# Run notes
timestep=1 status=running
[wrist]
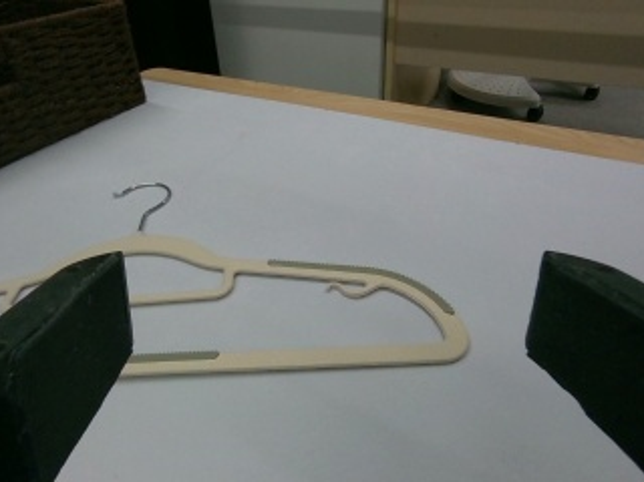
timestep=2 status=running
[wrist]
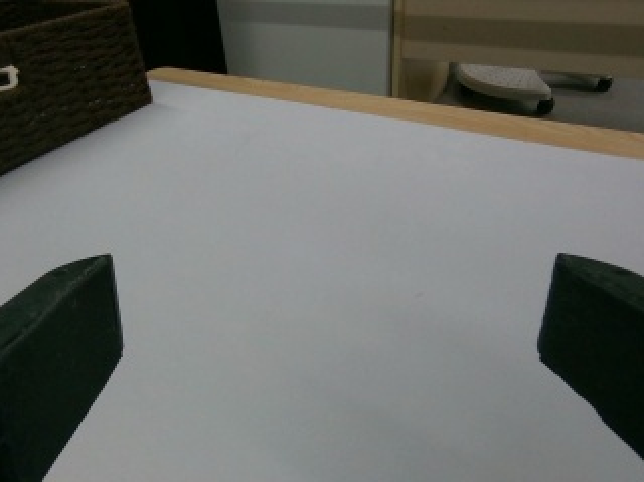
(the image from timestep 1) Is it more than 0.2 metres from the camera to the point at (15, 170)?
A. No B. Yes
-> B
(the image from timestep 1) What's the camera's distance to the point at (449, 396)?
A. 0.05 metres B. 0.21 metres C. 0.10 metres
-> B
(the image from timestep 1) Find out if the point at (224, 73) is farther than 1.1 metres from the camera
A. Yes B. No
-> A
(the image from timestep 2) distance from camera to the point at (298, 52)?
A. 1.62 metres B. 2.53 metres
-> A
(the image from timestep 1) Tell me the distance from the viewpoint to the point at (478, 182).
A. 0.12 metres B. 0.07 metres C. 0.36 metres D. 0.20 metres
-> C
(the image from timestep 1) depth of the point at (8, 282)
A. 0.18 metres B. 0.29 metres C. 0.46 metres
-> B
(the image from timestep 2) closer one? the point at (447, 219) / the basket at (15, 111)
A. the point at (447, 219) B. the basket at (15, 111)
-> A
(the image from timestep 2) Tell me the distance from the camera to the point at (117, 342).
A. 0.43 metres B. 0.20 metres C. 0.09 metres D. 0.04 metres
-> C
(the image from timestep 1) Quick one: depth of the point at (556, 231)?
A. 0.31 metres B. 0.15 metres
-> A
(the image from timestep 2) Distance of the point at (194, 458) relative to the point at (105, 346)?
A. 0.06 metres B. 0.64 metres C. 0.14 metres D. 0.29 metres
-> C
